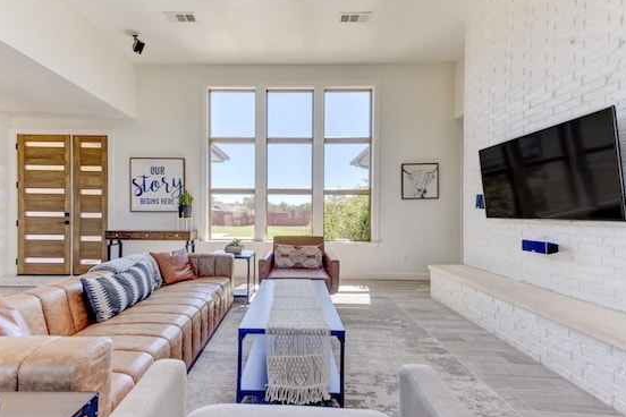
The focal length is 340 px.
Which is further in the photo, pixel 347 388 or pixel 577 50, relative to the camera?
pixel 577 50

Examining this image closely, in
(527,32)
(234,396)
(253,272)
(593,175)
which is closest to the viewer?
(234,396)

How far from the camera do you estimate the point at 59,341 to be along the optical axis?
1361mm

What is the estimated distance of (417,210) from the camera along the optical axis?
5812 mm

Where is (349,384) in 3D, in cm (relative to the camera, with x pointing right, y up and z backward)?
(25, -120, -229)

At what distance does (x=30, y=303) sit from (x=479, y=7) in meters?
5.23

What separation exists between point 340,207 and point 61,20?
446cm

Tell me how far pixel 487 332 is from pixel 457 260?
2.63 m

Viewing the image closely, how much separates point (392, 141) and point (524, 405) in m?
4.41

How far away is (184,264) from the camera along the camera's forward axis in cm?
366

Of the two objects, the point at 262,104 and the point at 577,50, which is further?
the point at 262,104

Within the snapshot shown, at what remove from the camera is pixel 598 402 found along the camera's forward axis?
2111mm

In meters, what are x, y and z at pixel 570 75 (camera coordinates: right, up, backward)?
(2.08, 1.08, -2.83)

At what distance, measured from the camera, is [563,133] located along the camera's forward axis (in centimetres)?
277

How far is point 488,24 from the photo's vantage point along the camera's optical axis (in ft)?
13.4

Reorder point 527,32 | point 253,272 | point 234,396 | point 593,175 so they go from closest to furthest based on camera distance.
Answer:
point 234,396 → point 593,175 → point 527,32 → point 253,272

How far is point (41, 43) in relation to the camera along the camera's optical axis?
11.6 ft

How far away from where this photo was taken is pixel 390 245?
578 centimetres

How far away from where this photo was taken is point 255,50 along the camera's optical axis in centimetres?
526

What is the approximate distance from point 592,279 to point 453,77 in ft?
13.7

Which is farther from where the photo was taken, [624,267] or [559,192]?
[559,192]

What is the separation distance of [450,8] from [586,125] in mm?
2552

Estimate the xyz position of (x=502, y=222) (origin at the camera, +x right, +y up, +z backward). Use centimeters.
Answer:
(205, -16, -374)
